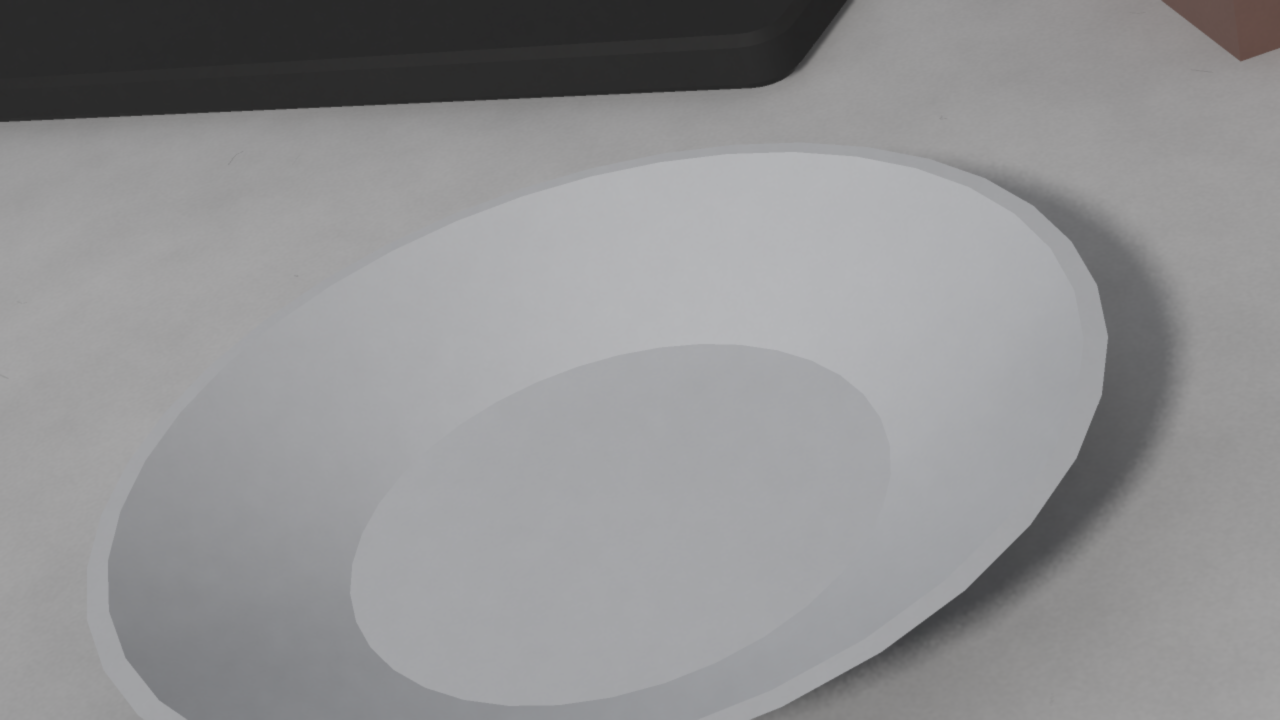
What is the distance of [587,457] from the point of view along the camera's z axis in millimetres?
283

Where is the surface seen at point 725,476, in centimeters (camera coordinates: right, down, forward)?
(1.2, 1.6, 27.0)

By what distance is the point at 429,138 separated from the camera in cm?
40.5

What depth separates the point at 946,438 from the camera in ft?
0.837

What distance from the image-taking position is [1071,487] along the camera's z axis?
0.254 meters

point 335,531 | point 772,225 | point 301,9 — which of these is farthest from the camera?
point 301,9

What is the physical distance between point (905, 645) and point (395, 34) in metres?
0.235

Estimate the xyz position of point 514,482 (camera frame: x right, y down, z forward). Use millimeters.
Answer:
(-19, 18, 283)

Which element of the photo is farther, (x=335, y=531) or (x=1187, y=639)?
(x=335, y=531)

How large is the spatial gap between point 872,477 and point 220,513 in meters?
0.094

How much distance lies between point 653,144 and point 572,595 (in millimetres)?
138

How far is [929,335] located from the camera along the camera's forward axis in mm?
273

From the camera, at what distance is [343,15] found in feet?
1.466

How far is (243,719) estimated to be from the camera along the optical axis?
9.10 inches

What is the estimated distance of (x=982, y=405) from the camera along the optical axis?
253 mm

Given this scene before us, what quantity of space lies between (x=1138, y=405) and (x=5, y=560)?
0.180 meters

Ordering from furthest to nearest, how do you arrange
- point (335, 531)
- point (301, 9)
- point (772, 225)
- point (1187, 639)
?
point (301, 9) > point (772, 225) > point (335, 531) > point (1187, 639)

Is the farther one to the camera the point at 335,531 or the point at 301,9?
the point at 301,9

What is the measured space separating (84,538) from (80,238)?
0.391ft

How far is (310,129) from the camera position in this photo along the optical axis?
42.7cm

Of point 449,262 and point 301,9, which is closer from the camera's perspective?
point 449,262

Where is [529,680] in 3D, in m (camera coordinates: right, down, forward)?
(-0.014, 0.041, 0.245)
